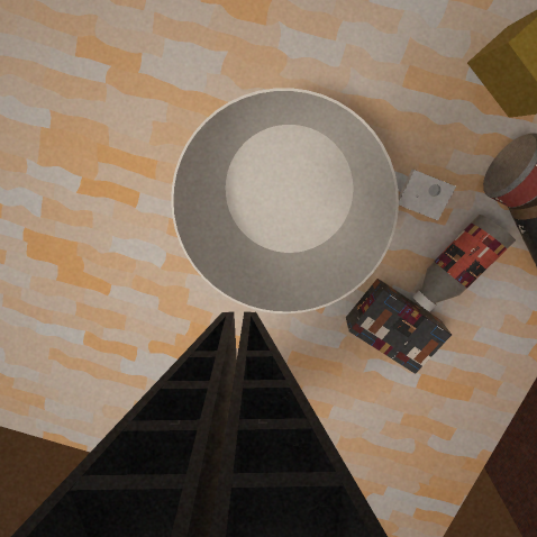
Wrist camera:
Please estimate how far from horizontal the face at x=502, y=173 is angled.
approx. 90 degrees
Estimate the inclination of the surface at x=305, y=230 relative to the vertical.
approx. 90 degrees
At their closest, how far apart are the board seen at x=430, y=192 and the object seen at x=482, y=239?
approx. 3.4 centimeters
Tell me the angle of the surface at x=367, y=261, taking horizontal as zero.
approx. 87 degrees
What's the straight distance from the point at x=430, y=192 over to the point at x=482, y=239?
approx. 8.9 centimeters
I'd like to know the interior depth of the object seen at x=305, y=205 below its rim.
approx. 14.3 centimeters
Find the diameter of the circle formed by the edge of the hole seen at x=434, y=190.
approx. 1.6 centimeters
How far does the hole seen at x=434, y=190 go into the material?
approx. 0.8 centimeters
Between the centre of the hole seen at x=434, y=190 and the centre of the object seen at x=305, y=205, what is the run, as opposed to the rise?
approx. 19.6 centimeters
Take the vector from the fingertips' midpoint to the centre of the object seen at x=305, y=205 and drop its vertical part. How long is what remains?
approx. 0.7 centimeters
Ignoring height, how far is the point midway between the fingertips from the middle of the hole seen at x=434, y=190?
approx. 19.4 centimeters
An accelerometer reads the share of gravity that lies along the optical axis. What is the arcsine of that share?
approx. 69 degrees
